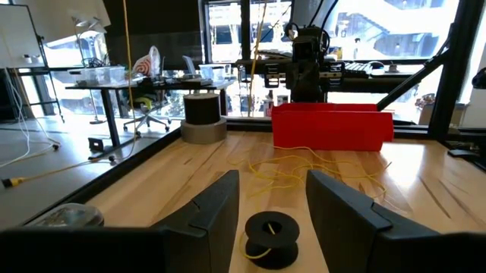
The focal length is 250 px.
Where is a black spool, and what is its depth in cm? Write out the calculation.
Position in the image: (281, 257)
Endpoints: (247, 240), (295, 240)
Size in the image = 295 - 247 = 48 px
True size ~ 5.6 cm
Distance = focal length * true size / size in the image = 250 * 5.6 / 48 = 29.2 cm
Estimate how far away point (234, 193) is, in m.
0.09
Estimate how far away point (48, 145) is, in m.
3.13
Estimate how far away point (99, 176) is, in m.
0.47
